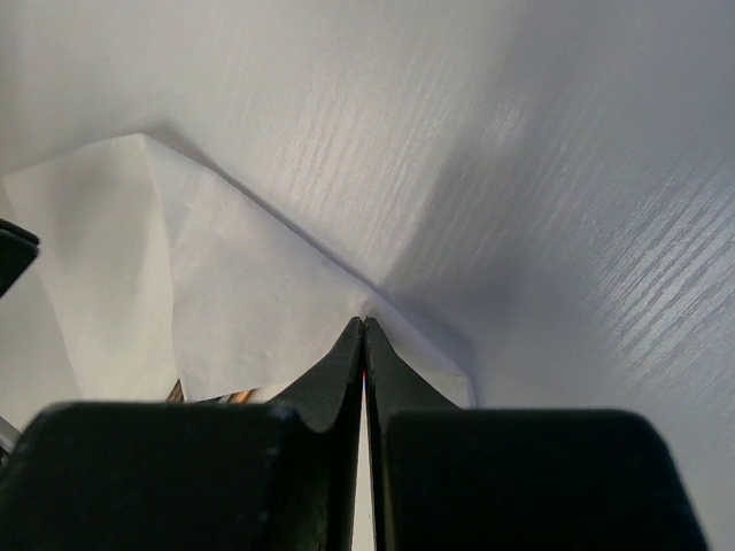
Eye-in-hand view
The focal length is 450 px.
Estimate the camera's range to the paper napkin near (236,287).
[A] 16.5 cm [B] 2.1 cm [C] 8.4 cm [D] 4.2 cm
[A]
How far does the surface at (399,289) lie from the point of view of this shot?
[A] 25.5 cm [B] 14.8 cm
[B]
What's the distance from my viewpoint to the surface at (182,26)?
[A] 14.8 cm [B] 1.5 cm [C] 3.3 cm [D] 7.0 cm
[A]
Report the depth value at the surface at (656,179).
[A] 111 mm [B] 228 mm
[A]
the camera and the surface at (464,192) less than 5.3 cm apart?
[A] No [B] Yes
[A]
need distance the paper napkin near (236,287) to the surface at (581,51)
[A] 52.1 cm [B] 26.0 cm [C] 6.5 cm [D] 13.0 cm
[D]
